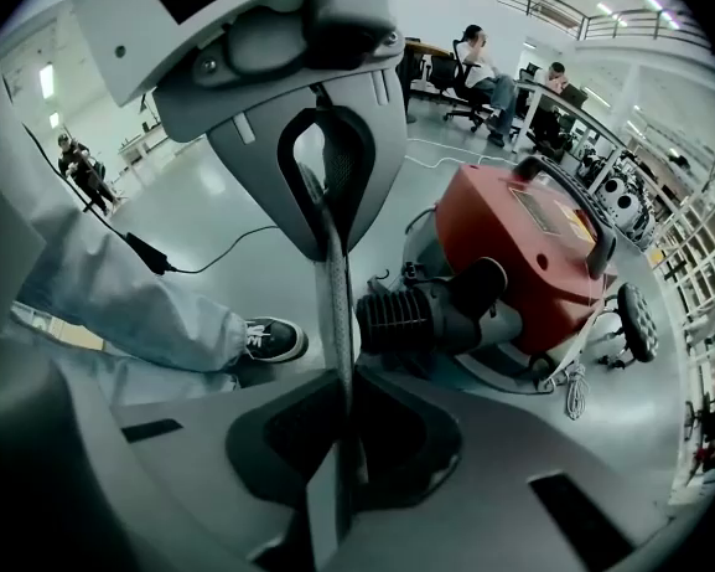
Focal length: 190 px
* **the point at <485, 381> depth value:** 7.4 in
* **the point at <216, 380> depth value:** 14.6 in
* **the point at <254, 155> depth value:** 2.6 in
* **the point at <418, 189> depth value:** 37.2 in
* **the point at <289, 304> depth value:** 24.4 in
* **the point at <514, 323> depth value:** 5.6 in
